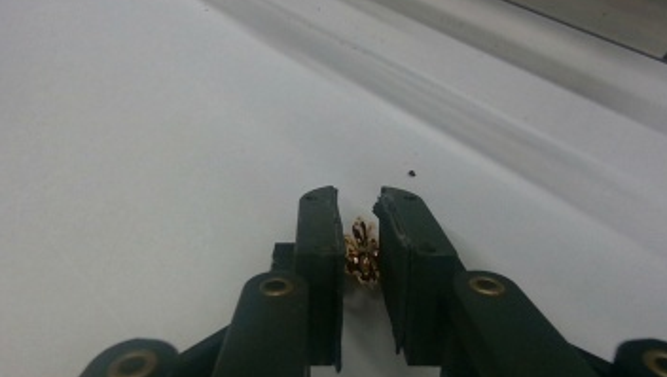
- Of point [162, 21] and the small gold trinket at [360, 256], which lies nearer to the camera?
(A) the small gold trinket at [360, 256] (B) point [162, 21]
- (A) the small gold trinket at [360, 256]
- distance camera point [69, 277]
(A) 6.8 cm (B) 19.9 cm (C) 11.6 cm
- (C) 11.6 cm
- How far away from the viewer does point [626, 205] sit?
(A) 3.3 cm (B) 6.2 cm (C) 11.8 cm
- (C) 11.8 cm
- I want to know how far point [578, 213] is from the camera.
(A) 5.5 cm (B) 2.6 cm (C) 1.2 cm (D) 11.8 cm
- (D) 11.8 cm
- How far is point [232, 25] from me, looking through this camera?
(A) 74.5 cm (B) 35.1 cm (C) 7.8 cm (D) 16.6 cm
- (D) 16.6 cm
- I'd like to know the distance between point [626, 205] and the small gold trinket at [360, 256].
(A) 15.8 cm (B) 59.9 cm (C) 8.1 cm (D) 30.7 cm
- (C) 8.1 cm
